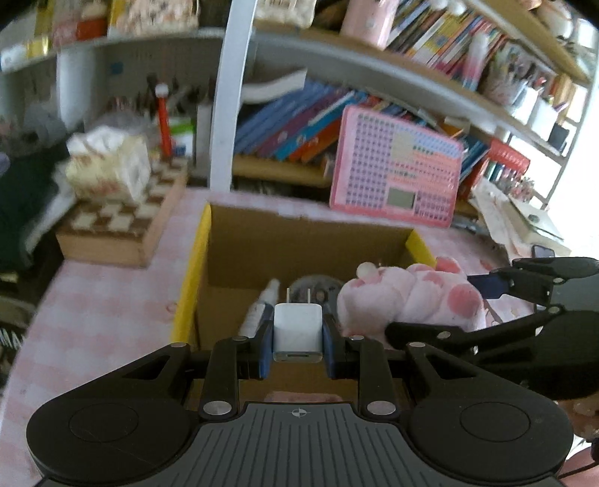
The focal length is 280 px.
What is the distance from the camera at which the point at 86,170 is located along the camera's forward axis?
0.29 m

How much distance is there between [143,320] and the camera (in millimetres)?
274

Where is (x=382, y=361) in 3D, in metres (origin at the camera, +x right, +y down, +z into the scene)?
(0.026, 0.033, 0.081)

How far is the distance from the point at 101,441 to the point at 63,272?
376mm

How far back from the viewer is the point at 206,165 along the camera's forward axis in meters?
0.55

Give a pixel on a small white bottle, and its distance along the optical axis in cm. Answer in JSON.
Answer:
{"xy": [258, 307], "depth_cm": 28.5}

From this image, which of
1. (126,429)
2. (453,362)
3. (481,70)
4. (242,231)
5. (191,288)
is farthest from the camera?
(481,70)

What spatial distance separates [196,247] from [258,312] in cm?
10.0

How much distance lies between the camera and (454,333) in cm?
12.2

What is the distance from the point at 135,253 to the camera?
1.024ft

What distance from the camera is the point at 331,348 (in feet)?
0.33

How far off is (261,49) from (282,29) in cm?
27.3

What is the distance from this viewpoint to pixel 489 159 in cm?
65.4

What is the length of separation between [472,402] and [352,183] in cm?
51.7

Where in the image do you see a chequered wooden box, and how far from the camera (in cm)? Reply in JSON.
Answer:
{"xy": [120, 225], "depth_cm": 31.2}

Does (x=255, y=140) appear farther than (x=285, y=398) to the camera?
Yes

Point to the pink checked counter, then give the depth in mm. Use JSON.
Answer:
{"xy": [101, 318], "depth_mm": 257}

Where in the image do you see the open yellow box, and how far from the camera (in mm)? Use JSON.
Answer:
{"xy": [191, 285], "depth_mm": 189}

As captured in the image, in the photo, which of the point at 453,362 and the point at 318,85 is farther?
the point at 318,85

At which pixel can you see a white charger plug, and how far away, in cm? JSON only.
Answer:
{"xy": [298, 330], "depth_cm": 13.6}

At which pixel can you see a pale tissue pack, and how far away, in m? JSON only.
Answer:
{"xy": [109, 169], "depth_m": 0.304}

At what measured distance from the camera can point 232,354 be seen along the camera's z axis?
0.09 metres

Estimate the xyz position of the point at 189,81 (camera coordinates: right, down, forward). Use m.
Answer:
(-0.293, -0.464, 0.586)
